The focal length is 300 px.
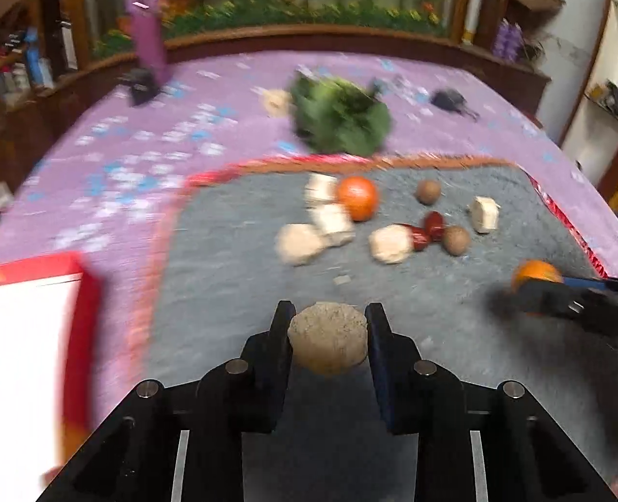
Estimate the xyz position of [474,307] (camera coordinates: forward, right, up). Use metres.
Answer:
(0.183, 0.114, -0.040)

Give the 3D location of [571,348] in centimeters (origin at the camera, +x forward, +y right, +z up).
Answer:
(15.1, 19.6, -7.7)

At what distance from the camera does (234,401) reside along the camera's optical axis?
69 mm

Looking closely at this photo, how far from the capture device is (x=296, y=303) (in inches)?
7.24

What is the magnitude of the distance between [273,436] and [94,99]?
5.236ft

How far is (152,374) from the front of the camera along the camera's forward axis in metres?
0.148

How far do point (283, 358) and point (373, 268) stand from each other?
5.07 inches

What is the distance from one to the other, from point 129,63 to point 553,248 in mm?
1534

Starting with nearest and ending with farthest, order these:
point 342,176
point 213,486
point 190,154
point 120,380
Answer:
point 213,486, point 120,380, point 342,176, point 190,154

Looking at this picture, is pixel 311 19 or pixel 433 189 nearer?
pixel 433 189

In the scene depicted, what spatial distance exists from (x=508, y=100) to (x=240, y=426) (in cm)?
172.0

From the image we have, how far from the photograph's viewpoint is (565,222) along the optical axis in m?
0.236

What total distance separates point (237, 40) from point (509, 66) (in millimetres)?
1291

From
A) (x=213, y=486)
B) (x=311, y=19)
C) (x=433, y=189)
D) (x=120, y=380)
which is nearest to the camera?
(x=213, y=486)

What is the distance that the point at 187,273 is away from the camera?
0.645 feet

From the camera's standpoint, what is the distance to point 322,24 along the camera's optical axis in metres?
1.033

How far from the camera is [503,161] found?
28.3 cm

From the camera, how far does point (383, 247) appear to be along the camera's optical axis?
19.8 cm

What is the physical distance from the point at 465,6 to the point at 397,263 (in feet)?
5.069

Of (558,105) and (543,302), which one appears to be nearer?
(543,302)

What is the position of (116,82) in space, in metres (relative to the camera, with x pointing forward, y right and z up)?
(1.008, -0.914, 0.764)

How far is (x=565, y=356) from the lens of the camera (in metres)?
0.148
